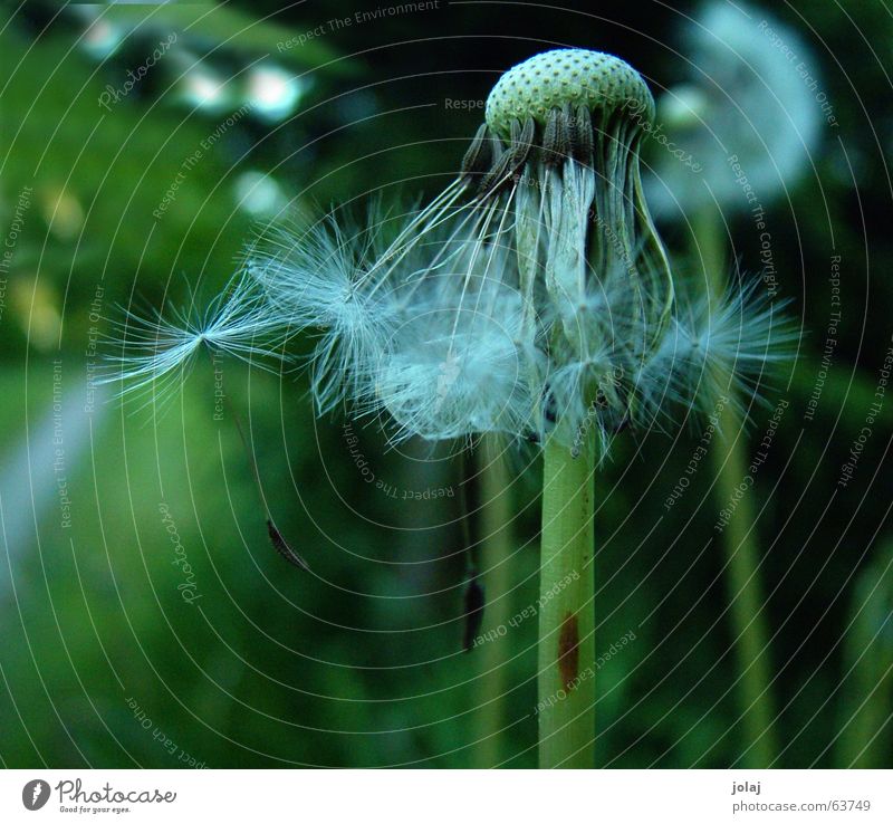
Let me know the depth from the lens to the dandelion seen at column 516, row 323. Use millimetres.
111

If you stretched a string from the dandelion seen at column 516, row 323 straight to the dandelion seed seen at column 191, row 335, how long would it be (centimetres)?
3.1

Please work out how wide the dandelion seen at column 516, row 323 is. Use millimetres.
47

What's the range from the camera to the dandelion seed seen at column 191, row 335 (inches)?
5.0

